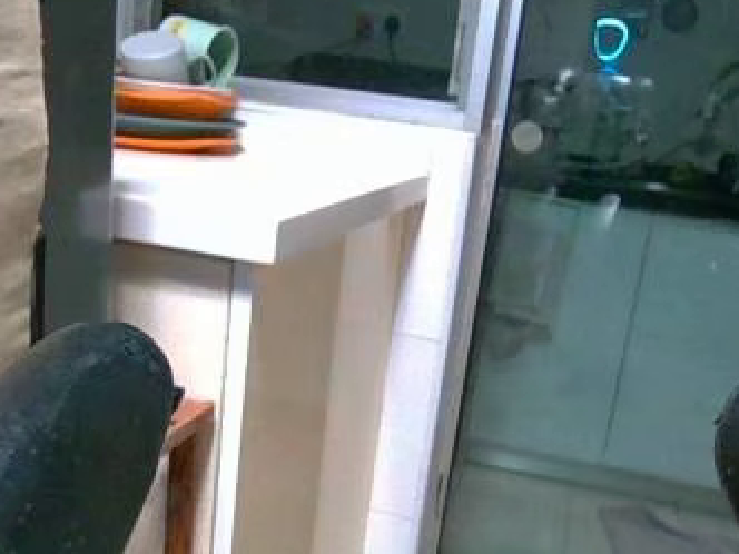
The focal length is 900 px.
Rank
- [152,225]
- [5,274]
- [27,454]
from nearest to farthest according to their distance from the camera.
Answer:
1. [27,454]
2. [5,274]
3. [152,225]

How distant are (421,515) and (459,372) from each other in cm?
19.8

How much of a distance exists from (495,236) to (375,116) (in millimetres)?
236

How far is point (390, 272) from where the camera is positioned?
1.078 meters

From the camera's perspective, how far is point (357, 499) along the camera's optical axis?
3.672ft

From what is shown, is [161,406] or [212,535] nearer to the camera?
[161,406]

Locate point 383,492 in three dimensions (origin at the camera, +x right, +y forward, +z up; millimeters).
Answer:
(19, 1190, -289)

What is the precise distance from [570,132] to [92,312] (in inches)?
30.77

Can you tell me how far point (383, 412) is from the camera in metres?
1.169

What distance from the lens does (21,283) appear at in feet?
1.552

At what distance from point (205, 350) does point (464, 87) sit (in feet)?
1.772

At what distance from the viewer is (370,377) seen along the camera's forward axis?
107.3cm

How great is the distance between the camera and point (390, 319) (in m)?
1.117

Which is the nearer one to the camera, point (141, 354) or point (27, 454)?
point (27, 454)

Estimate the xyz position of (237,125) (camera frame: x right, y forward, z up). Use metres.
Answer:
(-0.154, 1.056, 0.175)

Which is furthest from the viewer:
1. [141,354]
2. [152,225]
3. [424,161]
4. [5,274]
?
[424,161]

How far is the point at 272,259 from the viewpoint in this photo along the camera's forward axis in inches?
27.11

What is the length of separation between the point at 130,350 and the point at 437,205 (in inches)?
41.10

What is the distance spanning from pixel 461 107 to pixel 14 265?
0.740 meters

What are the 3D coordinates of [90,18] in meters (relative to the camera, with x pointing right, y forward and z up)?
(-0.153, 0.499, 0.141)

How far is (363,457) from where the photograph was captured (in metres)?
1.117

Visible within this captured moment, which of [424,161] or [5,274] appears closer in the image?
[5,274]

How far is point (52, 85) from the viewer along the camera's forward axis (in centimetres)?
47.4
